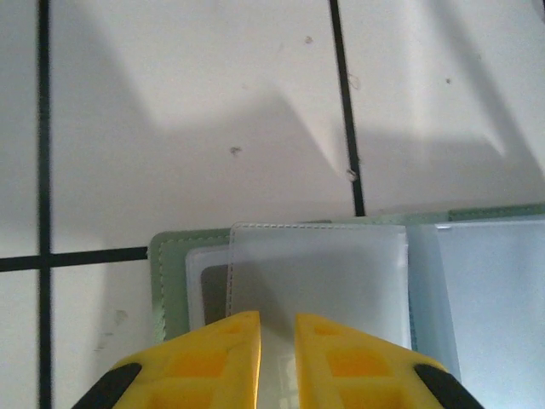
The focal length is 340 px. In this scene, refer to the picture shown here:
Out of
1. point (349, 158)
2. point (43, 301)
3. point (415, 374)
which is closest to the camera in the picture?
point (415, 374)

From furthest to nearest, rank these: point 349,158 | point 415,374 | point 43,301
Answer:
point 349,158, point 43,301, point 415,374

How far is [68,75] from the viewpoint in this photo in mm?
106

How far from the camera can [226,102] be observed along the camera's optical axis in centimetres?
11.4

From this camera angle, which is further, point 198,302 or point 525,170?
point 525,170

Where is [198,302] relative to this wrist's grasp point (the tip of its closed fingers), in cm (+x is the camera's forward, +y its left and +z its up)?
(0.7, 2.3, 0.5)

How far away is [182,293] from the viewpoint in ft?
0.336

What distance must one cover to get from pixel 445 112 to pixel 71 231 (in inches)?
5.44

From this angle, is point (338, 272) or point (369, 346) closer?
point (369, 346)

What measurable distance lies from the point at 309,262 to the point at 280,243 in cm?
1.1

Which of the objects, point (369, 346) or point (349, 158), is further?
point (349, 158)

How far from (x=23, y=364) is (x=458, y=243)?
143mm

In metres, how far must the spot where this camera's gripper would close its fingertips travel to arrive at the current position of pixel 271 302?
0.009

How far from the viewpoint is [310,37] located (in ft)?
0.405

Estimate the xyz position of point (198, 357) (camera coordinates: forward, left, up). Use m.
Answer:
(0.071, 0.015, -0.032)

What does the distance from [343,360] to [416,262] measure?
0.057 meters

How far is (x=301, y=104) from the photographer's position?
0.390 ft

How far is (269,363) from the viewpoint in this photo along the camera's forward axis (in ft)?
0.332

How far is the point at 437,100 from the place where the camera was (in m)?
0.130

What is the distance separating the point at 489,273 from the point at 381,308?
49 mm

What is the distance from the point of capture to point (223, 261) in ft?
0.339

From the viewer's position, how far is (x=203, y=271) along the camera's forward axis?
10.1 centimetres

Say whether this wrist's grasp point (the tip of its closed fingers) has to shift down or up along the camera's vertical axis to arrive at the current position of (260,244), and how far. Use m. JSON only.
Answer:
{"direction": "up", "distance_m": 0.023}

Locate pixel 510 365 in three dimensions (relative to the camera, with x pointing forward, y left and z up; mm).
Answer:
(117, -84, -56)

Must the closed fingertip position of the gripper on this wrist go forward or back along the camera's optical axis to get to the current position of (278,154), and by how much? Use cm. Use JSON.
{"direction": "forward", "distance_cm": 2.1}

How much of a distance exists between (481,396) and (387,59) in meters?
0.125

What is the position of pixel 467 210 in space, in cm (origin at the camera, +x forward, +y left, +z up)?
(12.5, -7.3, -0.2)
